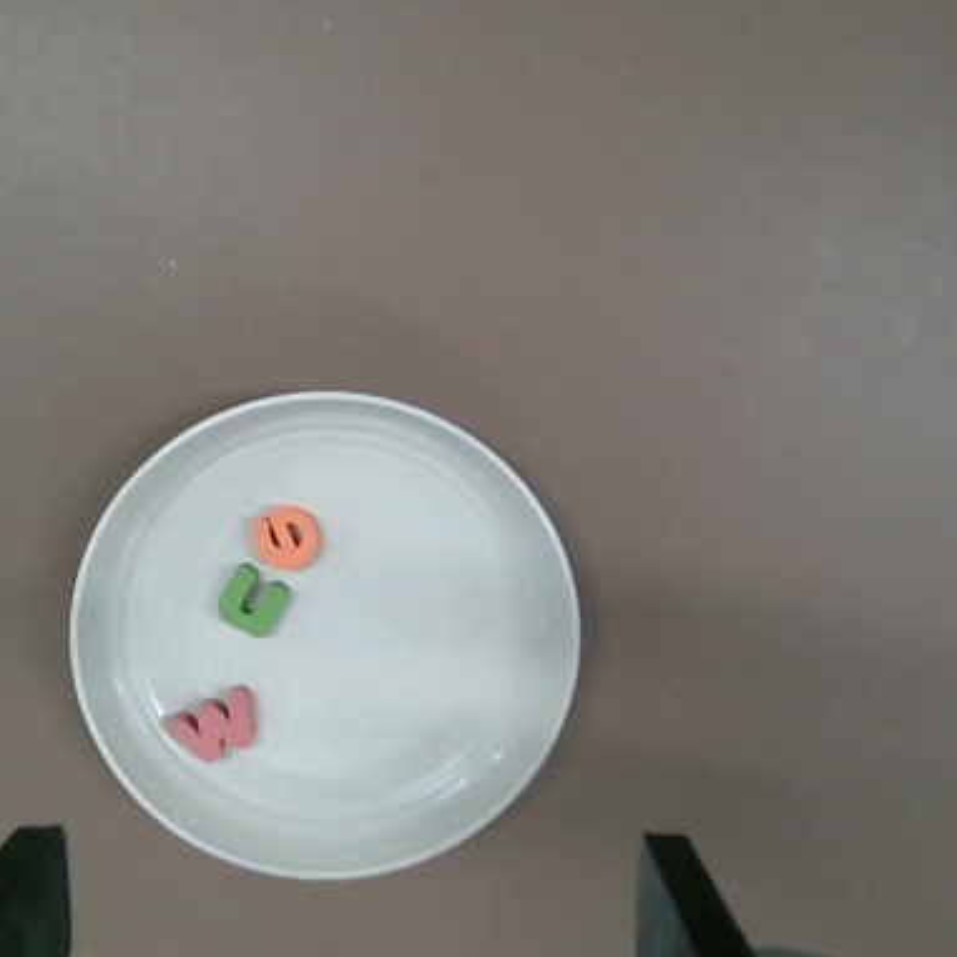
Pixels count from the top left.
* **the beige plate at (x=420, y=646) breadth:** 201 millimetres
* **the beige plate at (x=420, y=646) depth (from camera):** 401 millimetres
